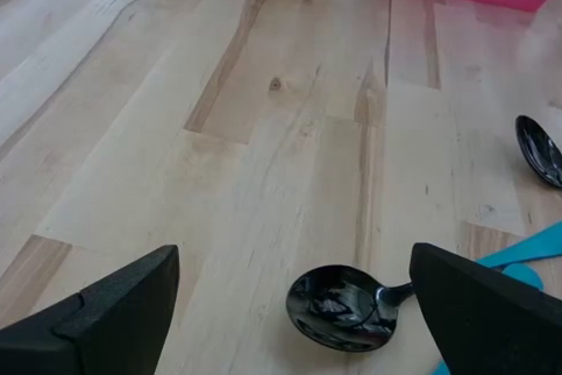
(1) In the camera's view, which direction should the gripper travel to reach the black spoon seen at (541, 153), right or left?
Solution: right
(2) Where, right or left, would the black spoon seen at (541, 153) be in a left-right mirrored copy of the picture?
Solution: left
